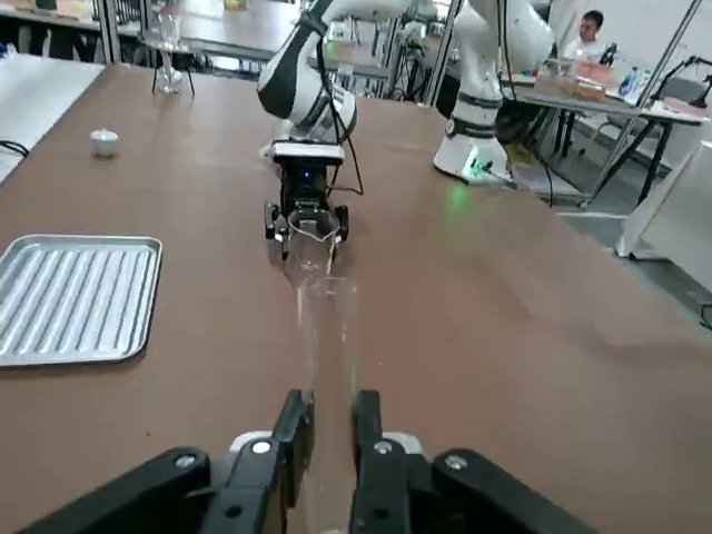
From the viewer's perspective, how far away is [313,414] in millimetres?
142

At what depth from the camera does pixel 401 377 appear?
21.84 inches

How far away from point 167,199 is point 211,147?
28.7 centimetres

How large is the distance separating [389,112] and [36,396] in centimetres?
140.8

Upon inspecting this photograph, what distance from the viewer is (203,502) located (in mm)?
83

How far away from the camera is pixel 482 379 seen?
577 mm

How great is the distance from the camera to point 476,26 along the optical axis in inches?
39.42

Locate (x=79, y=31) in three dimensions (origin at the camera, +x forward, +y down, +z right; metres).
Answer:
(1.974, -1.114, -1.283)

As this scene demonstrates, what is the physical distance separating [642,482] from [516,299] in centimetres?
32.4

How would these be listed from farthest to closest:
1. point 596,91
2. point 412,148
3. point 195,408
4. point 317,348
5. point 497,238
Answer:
1. point 596,91
2. point 412,148
3. point 497,238
4. point 195,408
5. point 317,348

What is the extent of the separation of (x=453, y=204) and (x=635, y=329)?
460 mm

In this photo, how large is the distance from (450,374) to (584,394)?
19.3cm

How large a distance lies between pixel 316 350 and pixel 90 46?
8.285ft

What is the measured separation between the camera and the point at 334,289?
0.495 ft

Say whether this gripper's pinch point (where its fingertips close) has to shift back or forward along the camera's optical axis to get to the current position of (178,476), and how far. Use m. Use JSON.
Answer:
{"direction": "back", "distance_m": 0.058}

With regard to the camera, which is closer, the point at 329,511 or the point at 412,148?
the point at 329,511

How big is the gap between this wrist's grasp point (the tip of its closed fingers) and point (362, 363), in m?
0.41

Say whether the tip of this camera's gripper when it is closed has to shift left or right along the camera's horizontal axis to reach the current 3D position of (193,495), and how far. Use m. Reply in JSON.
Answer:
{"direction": "left", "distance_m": 0.028}

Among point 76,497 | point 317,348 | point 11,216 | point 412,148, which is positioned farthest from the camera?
point 412,148

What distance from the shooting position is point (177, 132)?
3.515 ft

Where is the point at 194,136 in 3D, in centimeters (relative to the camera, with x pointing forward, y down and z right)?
(107.1, -34.1, -40.8)

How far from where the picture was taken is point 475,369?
59.0 cm

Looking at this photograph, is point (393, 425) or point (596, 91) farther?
point (596, 91)

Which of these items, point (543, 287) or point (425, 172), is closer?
point (543, 287)

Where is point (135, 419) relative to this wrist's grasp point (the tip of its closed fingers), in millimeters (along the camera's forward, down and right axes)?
(287, 101, -222)

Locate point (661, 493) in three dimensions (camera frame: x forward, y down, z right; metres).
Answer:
(0.485, 0.250, 0.344)

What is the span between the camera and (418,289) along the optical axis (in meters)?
0.72
